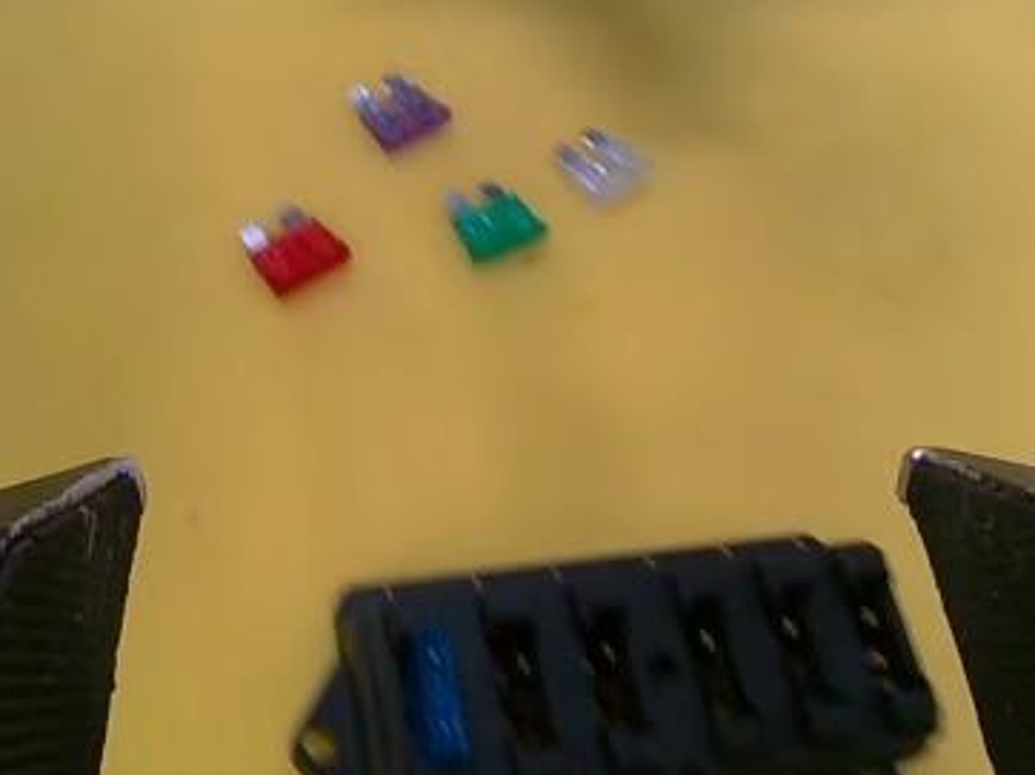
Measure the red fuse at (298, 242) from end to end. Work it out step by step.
True size ≈ 1.7 cm
Edges: (255, 266), (325, 228)
Size in pixels = √((325 - 255)² + (266 - 228)²) = 80 px
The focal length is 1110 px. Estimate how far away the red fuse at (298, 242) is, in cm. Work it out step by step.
Depth = focal length × true size / size in pixels = 1110 × 1.7 / 80 = 23.6 cm
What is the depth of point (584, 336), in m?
0.24
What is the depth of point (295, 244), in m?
0.23
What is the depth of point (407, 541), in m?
0.21
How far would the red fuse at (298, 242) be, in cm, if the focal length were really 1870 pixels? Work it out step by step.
Depth = focal length × true size / size in pixels = 1870 × 1.7 / 80 = 39.7 cm
